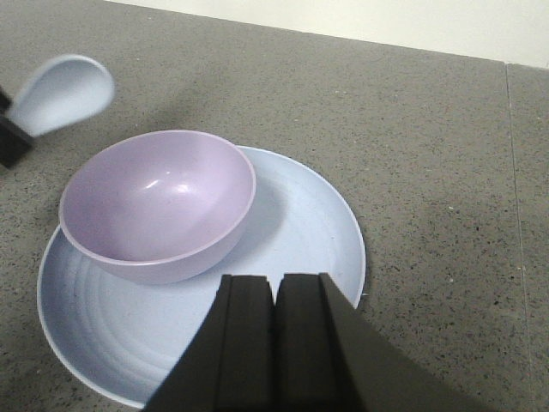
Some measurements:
What is the distance between the camera and the point at x=277, y=113?
Answer:
~46.8 cm
Looking at this photo, what's the depth of the point at x=104, y=366?
Answer:
~25.5 cm
Which is closer: the point at x=232, y=202, the point at x=256, y=69?
Answer:
the point at x=232, y=202
Which object lies further away from the lens, the point at x=221, y=109 or the point at x=469, y=49?
Answer:
the point at x=469, y=49
Please report the distance between the lens and the point at x=414, y=89.
Answer:
~50.5 cm
